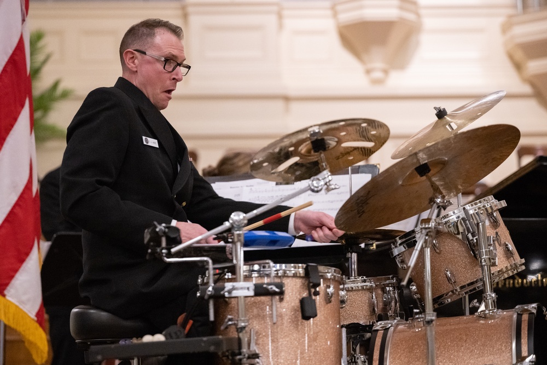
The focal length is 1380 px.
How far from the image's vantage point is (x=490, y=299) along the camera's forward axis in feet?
17.4

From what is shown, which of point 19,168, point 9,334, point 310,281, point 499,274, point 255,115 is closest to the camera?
point 310,281

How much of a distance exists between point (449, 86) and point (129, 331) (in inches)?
329

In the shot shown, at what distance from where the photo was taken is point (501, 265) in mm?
5754

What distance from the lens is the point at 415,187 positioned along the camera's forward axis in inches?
219

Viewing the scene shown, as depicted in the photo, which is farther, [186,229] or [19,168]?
[19,168]

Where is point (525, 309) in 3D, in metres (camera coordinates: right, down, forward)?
(0.94, 0.48, 5.16)

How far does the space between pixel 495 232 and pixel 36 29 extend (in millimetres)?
7762

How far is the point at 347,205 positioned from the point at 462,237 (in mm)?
651

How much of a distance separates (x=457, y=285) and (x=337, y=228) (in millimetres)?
606

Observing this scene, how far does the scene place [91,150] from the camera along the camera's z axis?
16.3ft

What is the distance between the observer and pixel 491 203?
18.7 ft

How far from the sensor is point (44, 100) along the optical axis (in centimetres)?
1233

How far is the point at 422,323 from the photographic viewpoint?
5.31 m

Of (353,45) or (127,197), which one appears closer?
(127,197)

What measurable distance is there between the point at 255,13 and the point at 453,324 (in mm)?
7999

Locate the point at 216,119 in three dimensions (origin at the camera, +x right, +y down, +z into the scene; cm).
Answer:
(-52, -58, 1266)

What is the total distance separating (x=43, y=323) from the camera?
7.41 metres

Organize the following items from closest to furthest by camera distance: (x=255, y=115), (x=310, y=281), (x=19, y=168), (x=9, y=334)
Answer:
(x=310, y=281) → (x=19, y=168) → (x=9, y=334) → (x=255, y=115)

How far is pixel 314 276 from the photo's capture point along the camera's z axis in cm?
468

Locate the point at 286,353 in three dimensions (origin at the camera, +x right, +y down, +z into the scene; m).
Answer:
(0.04, 0.57, 4.59)

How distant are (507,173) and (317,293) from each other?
26.7 ft

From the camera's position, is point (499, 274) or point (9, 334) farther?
point (9, 334)
